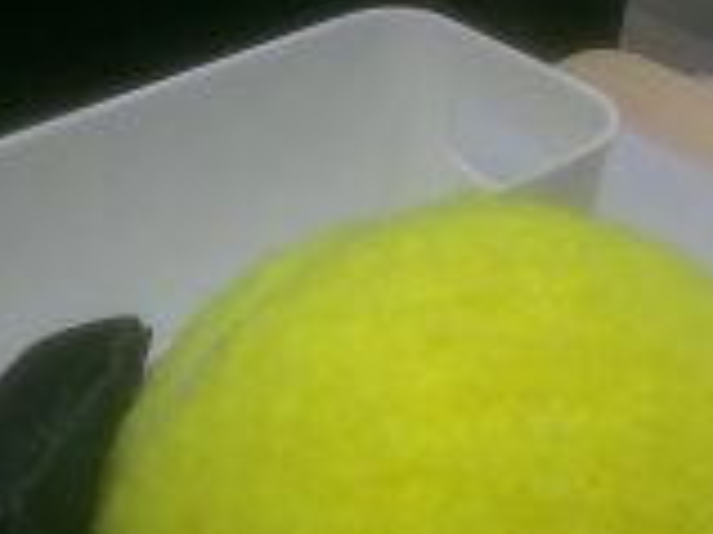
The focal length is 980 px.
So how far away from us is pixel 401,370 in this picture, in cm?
~6 centimetres.
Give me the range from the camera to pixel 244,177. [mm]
~289 millimetres.
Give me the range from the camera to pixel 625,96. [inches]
~20 inches.
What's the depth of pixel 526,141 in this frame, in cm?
~28 centimetres.
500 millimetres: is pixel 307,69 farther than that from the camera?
Nope.
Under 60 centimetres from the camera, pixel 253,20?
Nope.
